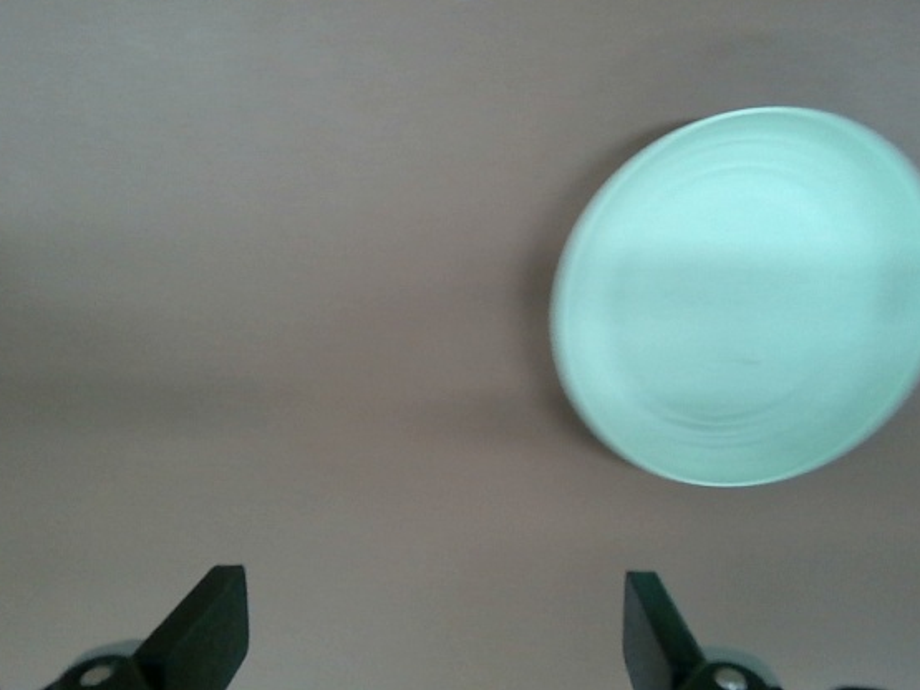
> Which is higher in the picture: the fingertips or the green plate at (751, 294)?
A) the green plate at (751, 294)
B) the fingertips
A)
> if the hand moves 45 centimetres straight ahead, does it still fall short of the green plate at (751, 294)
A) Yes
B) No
B)
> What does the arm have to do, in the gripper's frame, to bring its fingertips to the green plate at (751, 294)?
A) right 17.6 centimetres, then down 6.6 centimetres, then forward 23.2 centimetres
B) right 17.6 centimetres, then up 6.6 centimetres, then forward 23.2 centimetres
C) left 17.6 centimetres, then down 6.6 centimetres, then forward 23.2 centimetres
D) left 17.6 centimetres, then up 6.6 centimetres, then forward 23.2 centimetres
B)
